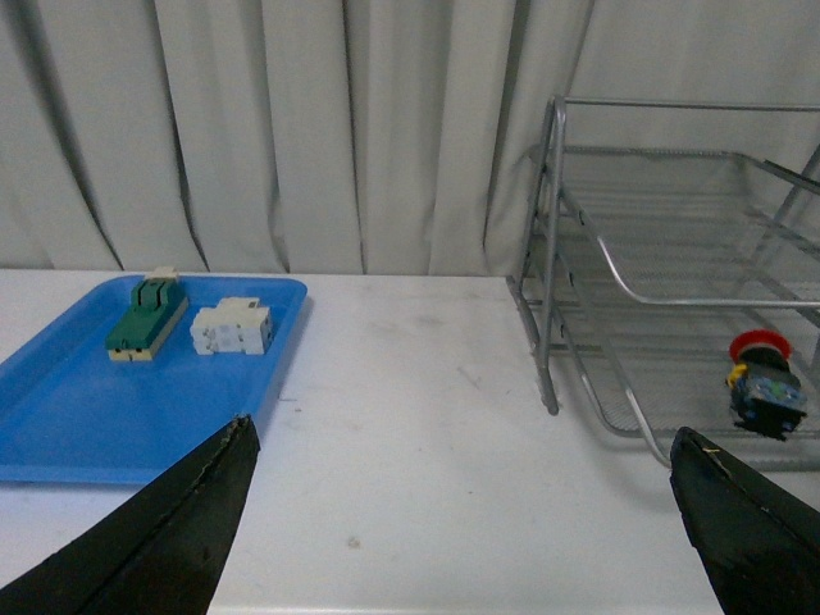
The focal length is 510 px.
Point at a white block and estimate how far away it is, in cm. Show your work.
Pixel: (229, 326)
Opposite edges: (192, 325), (272, 325)
Apparent size = 272 − 192 = 80 px
Real size ≈ 8.5 cm
Distance = focal length × real size / apparent size = 510 × 8.5 / 80 = 54.2 cm
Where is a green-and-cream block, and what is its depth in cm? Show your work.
Pixel: (145, 318)
Opposite edges: (119, 360), (174, 278)
Apparent size = √((174 − 119)² + (360 − 278)²) = 99 px
Real size ≈ 12.0 cm
Distance = focal length × real size / apparent size = 510 × 12.0 / 99 = 61.8 cm
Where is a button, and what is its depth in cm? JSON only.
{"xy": [765, 385], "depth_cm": 39.2}
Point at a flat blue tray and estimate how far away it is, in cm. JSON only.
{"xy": [64, 411], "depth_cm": 49.6}
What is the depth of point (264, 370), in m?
0.51
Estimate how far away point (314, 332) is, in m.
0.63
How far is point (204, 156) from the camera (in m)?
0.64
